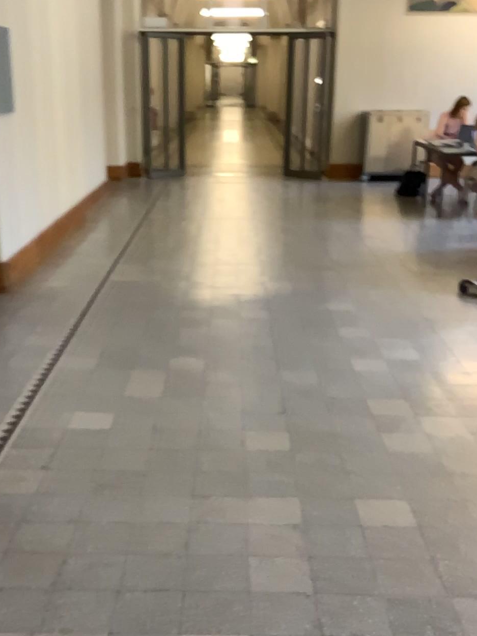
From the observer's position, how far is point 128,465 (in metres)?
3.29

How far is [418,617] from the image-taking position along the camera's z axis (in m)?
2.38

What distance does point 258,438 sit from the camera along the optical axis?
11.7 feet

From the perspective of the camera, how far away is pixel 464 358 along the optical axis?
4603 mm

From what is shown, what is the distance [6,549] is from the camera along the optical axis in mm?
2676

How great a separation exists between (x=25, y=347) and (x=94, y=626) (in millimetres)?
2559

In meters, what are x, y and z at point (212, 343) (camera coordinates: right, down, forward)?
(-0.15, 0.15, 4.73)

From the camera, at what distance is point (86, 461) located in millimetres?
3312

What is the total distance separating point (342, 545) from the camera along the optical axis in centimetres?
275

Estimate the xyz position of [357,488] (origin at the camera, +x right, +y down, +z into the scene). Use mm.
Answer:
(456, 654, 3144)

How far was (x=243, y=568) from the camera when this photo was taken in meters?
2.61

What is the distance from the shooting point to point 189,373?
4273 mm

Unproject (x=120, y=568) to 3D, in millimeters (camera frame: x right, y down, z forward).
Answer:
(-376, 802, 2592)
